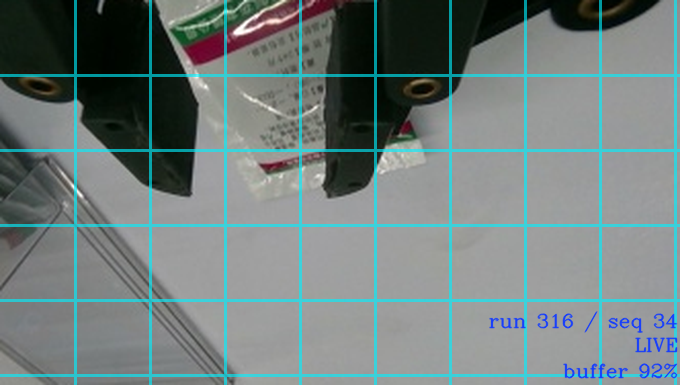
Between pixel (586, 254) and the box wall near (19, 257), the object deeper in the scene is pixel (586, 254).
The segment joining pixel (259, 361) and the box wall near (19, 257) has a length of 16.1 cm.
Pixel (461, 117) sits 15.8 cm from the camera.
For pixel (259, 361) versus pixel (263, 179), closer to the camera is pixel (263, 179).
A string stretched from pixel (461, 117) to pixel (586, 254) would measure 9.1 cm.
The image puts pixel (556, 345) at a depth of 24.2 cm.
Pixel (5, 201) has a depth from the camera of 15.4 cm.
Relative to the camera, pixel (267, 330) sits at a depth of 25.3 cm.
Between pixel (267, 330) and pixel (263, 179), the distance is 11.2 cm.
